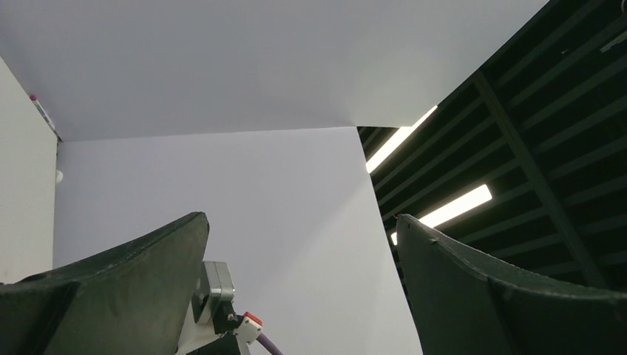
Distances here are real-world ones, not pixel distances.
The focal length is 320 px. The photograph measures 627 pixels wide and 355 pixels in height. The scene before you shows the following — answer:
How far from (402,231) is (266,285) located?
0.802 metres

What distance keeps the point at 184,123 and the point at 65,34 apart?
36.2 centimetres

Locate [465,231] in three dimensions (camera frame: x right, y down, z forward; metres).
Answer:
(1.195, 0.391, 2.476)

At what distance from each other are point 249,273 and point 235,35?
603 mm

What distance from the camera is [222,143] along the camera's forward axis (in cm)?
103.3

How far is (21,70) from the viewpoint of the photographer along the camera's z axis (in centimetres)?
66.5

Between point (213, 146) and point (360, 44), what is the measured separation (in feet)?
1.764

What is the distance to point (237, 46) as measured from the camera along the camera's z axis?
29.26 inches

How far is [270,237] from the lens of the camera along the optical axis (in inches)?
37.16

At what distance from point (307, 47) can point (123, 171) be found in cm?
61.4

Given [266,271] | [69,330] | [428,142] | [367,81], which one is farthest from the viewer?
[428,142]

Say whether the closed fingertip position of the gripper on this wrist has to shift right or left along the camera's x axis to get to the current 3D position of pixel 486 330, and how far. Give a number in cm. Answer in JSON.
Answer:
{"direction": "right", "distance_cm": 4.4}

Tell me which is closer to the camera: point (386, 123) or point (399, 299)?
point (399, 299)

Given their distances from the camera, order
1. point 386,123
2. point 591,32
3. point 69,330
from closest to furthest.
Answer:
point 69,330
point 386,123
point 591,32

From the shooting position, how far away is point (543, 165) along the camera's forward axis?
1927 mm

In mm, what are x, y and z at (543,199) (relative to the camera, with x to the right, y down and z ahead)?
(1386, 106, 1896)

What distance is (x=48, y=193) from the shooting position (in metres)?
0.709

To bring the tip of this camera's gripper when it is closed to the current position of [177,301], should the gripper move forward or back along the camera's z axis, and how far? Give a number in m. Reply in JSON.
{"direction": "back", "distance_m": 0.033}

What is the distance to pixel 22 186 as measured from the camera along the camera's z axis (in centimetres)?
59.8

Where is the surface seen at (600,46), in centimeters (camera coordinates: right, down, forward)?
(144.6, -67.6, 158.4)

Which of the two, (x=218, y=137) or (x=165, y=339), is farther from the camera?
(x=218, y=137)

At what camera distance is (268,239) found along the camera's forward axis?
0.937 metres

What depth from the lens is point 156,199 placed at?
2.929ft

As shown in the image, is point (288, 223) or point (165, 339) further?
point (288, 223)

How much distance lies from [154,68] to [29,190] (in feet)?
1.181

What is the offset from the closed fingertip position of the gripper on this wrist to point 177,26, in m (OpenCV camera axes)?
(-0.274, -0.339, 0.513)

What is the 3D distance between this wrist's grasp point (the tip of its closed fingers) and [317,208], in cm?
88.5
